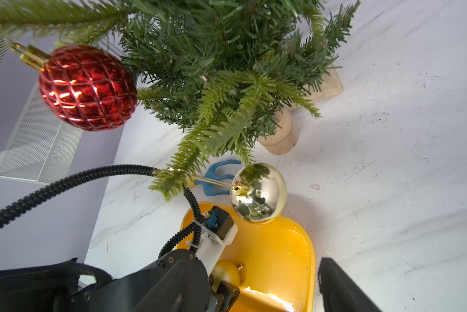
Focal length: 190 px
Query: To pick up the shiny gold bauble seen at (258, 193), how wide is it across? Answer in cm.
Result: It measures about 6.1 centimetres.
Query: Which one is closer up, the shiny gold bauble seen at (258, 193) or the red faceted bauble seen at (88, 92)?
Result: That would be the red faceted bauble.
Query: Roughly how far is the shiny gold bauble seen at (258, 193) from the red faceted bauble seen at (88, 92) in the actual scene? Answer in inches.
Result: They're about 6.1 inches apart.
